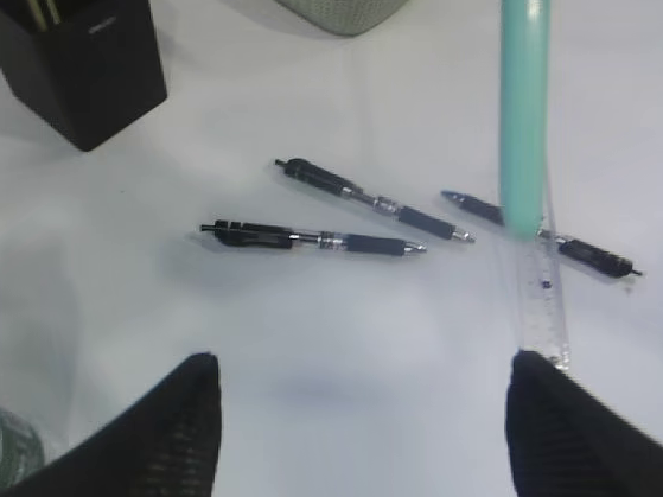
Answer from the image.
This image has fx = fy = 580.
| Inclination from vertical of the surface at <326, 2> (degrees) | 8 |
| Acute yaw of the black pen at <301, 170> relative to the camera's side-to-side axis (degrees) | 22 |
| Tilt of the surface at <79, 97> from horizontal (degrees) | 90 |
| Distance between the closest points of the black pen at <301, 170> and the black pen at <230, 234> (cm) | 1.4 |
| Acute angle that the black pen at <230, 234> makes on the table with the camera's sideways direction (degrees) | 3 |
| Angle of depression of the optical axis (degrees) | 61 |
